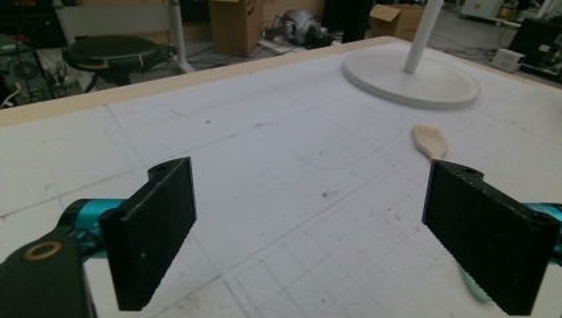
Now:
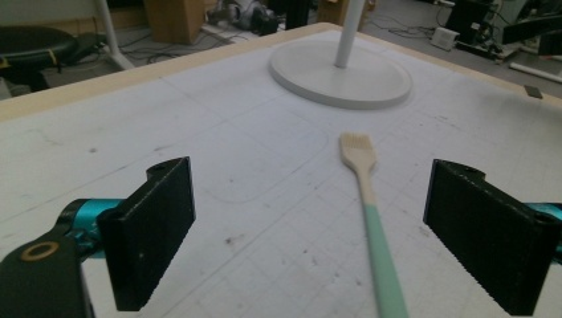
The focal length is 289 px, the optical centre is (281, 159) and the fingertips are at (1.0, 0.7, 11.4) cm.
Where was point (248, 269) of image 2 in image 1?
[343, 216]
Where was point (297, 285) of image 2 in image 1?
[384, 232]
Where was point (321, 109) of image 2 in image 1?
[393, 106]
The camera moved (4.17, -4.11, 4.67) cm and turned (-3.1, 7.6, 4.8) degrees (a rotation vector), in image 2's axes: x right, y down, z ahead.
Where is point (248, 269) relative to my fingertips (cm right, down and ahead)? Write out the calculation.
Same point in image 1: (343, 216)
Lens distortion: small
With the camera's turn undone = (343, 216) rotated by (3.1, -7.6, -4.8) degrees = (307, 195)
Disparity in y = 195 − 269 = -74 px
Pixels from centre = 195 − 159 = 36 px
Depth = (focal length × move down − pixels from centre × move ahead) ÷ disparity = (289 × (-4.11) − 36 × 4.67) ÷ (-74) = (-1187.79 − 168.12) ÷ (-74) = -1355.91 ÷ (-74) = 18.3 cm
Right of the camera = (x − centre x) × depth ÷ focal length = (248 − 281) × 18.3 ÷ 289 = -2.1 cm
Down from the camera = (y − centre y) × depth ÷ focal length = (269 − 159) × 18.3 ÷ 289 = 7.0 cm
From the fingertips = (right, down, depth) − fingertips = (-2.1, 7.0, 18.3) − (1.0, 0.7, 11.4) = (-3.1, 6.3, 6.9) cm
Between the fingers? no
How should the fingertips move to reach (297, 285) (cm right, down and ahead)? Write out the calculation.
Same point in image 1: (384, 232)
Lens distortion: small
With the camera's turn undone = (384, 232) rotated by (3.1, -7.6, -4.8) degrees = (346, 206)
Disparity in y = 206 − 285 = -79 px
Pixels from centre = 206 − 159 = 47 px
Depth = (focal length × move down − pixels from centre × move ahead) ÷ disparity = (289 × (-4.11) − 47 × 4.67) ÷ (-79) = (-1187.79 − 219.49) ÷ (-79) = -1407.28 ÷ (-79) = 17.8 cm
Right of the camera = (x − centre x) × depth ÷ focal length = (297 − 281) × 17.8 ÷ 289 = 1.0 cm
Down from the camera = (y − centre y) × depth ÷ focal length = (285 − 159) × 17.8 ÷ 289 = 7.8 cm
From the fingertips = (right, down, depth) − fingertips = (1.0, 7.8, 17.8) − (1.0, 0.7, 11.4) = (0.0, 7.1, 6.4) cm
Between the fingers? no
